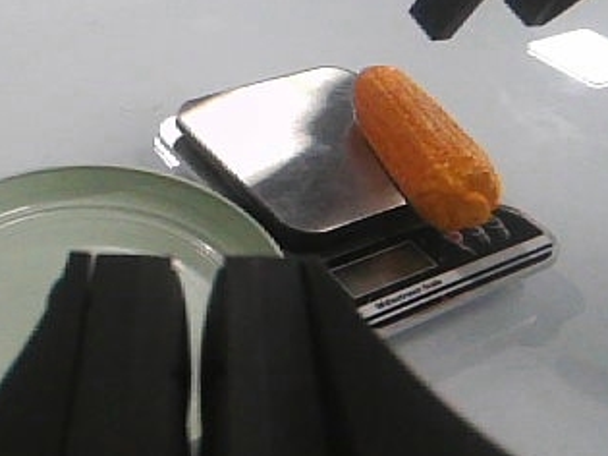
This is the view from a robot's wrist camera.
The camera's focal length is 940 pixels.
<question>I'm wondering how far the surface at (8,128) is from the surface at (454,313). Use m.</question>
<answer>It comes to 0.298 meters.</answer>
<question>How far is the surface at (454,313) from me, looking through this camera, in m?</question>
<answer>0.511 meters, roughly.</answer>
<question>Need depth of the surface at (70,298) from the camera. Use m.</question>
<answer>Approximately 0.100 meters.</answer>
